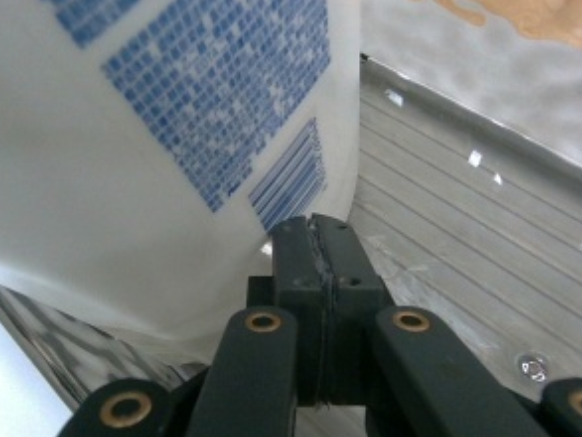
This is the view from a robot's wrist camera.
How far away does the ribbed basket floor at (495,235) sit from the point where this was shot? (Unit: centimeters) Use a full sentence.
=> Along the camera's viewing axis, the ribbed basket floor at (495,235) is 15.5 cm out.
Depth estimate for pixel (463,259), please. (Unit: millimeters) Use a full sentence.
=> In this image, the depth of pixel (463,259) is roughly 153 mm.
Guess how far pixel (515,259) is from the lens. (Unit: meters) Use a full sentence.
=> Pixel (515,259) lies at roughly 0.151 m from the camera.
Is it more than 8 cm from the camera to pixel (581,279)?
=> yes
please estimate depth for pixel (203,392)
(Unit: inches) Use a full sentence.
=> The distance from the camera to pixel (203,392) is 2.2 in.
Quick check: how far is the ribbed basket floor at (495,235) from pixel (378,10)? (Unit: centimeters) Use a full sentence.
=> A string stretched from the ribbed basket floor at (495,235) to pixel (378,10) would measure 9.5 cm.
